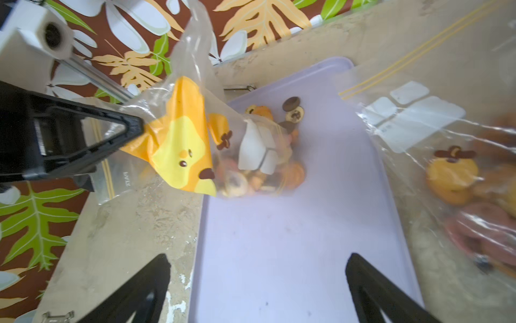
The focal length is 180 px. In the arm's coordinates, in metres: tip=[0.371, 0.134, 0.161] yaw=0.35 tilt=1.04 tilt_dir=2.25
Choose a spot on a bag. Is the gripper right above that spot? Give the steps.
Bag: pixel (190, 140)
Spot straight below the gripper: (318, 265)
Gap right in the image ~ -0.065 m
Gap up in the image ~ 0.090 m
Image right, in the arm's axes = (cos(yaw), sin(yaw)) = (cos(0.35), sin(0.35)) = (0.939, 0.343)
Image up, in the arm's axes = (-sin(yaw), cos(yaw)) = (-0.343, 0.939)
Move = gap right * image right + gap up * image up = -0.065 * (0.939, 0.343) + 0.090 * (-0.343, 0.939) = (-0.092, 0.062) m
Target = tip + move = (0.371, 0.134) + (-0.092, 0.062) = (0.279, 0.196) m
Length of the move = sqrt((-0.092)**2 + 0.062**2) = 0.111 m
Lined up (within 0.02 m)? 0.111 >= 0.02, so no
